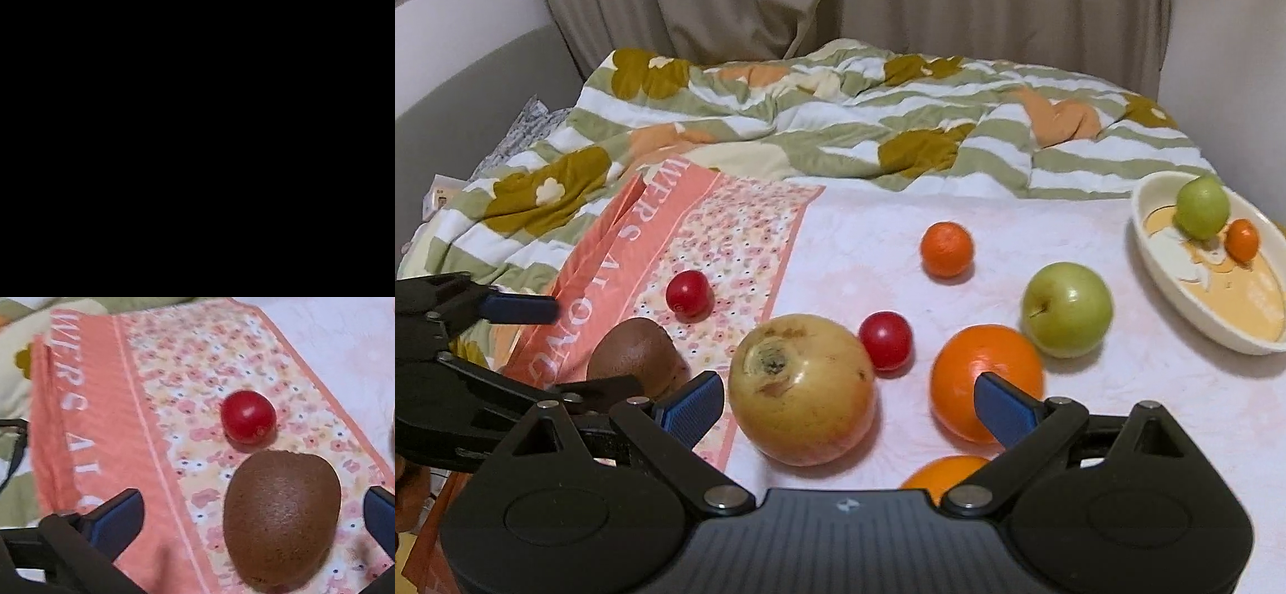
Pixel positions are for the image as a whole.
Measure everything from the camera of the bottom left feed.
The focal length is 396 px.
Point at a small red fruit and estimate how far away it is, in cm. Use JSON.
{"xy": [248, 416], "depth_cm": 21.7}
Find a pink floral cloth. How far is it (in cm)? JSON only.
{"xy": [170, 373], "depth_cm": 27.3}
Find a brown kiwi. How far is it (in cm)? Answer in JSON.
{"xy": [281, 533], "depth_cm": 15.7}
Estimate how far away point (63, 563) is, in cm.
7.5
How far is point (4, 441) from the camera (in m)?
0.492
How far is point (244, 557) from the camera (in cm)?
15.8
